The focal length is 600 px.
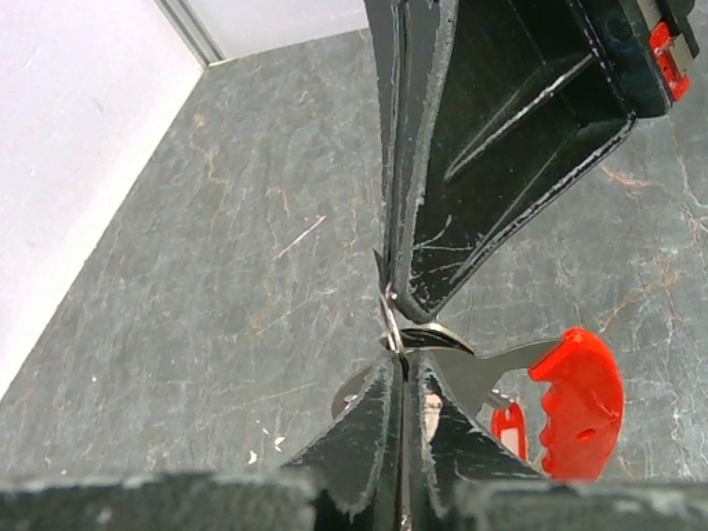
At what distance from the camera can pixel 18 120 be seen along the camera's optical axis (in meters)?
0.74

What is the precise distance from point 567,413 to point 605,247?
32.1 centimetres

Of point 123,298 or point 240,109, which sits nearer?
point 123,298

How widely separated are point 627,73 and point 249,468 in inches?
16.41

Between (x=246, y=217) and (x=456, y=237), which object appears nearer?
(x=456, y=237)

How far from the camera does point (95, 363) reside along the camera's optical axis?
0.64 metres

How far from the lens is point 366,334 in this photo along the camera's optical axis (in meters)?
0.51

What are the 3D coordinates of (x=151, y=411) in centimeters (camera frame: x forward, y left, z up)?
(56.2, 18.4, -13.5)

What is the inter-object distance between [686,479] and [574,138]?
0.895 feet

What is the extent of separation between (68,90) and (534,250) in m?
0.63

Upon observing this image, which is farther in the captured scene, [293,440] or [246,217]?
[246,217]

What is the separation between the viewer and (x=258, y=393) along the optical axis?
518 millimetres

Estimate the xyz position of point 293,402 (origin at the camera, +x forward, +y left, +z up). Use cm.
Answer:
(49.6, 4.9, -11.3)

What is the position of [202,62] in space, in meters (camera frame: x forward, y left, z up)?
(0.982, 0.236, 0.319)

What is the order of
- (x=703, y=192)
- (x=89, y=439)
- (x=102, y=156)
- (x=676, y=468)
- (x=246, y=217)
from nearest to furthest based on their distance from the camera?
(x=676, y=468)
(x=703, y=192)
(x=89, y=439)
(x=246, y=217)
(x=102, y=156)

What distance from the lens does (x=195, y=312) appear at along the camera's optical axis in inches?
24.37

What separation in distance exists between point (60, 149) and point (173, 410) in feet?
1.35

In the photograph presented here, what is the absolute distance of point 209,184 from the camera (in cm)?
75.4

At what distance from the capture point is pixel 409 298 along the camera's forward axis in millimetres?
151

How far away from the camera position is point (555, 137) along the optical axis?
0.533ft

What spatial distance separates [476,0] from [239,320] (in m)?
0.47

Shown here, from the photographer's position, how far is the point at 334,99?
753 millimetres

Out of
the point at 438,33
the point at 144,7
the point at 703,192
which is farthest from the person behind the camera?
the point at 144,7
